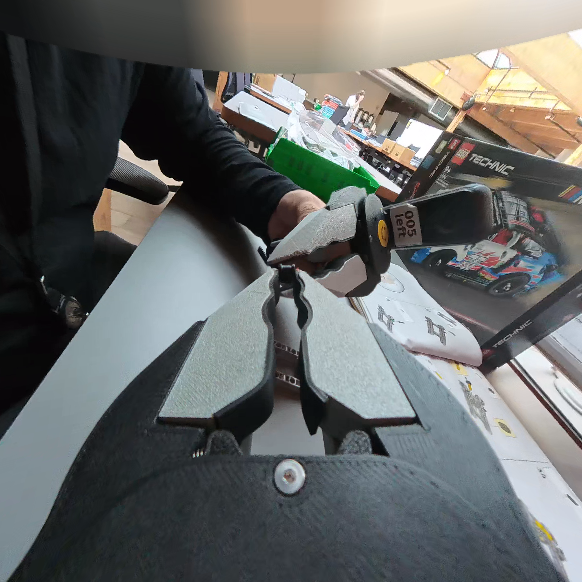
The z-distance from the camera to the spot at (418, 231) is 23.9 centimetres.
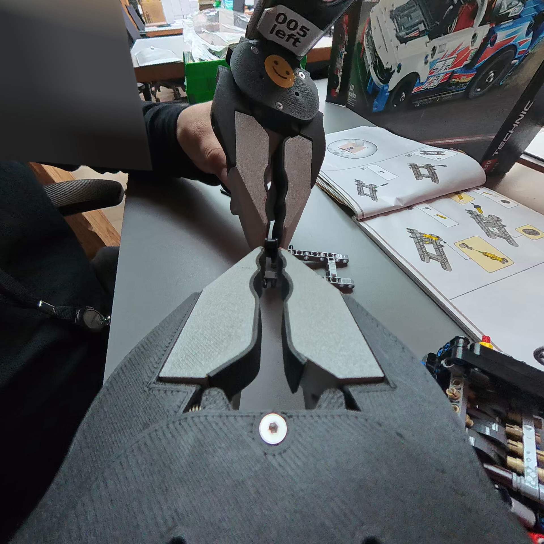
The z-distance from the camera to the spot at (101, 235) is 97.7 centimetres.
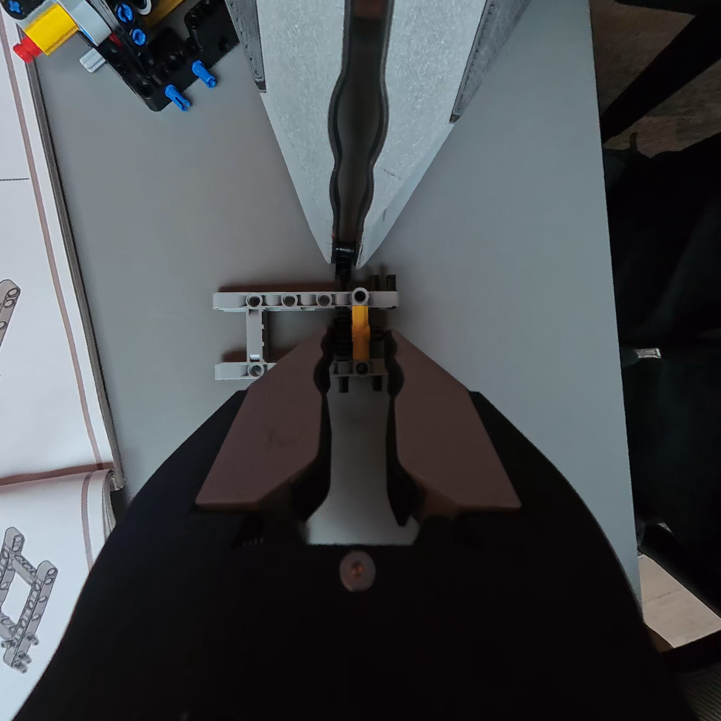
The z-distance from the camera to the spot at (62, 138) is 13.2 centimetres.
